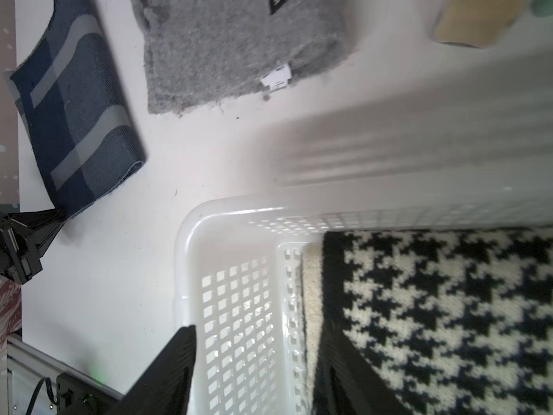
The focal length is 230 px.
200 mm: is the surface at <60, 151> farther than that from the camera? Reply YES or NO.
YES.
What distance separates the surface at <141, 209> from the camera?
311 mm.
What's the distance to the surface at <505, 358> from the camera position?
139 mm.
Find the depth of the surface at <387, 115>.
206 mm.
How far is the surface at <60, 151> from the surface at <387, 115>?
474 mm.
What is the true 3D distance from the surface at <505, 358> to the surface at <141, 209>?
366 mm.
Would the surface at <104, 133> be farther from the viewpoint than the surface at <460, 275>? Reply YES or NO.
YES.
